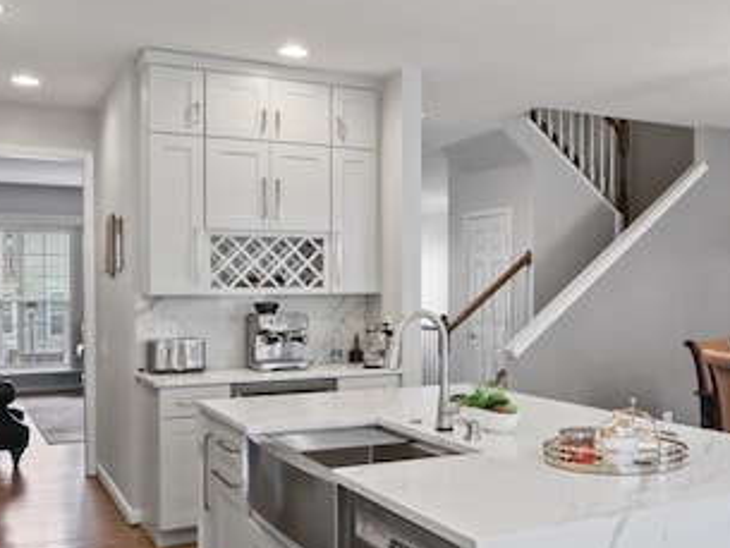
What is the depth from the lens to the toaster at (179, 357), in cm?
501.2
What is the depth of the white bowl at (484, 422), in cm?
289.5
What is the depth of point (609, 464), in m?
2.346
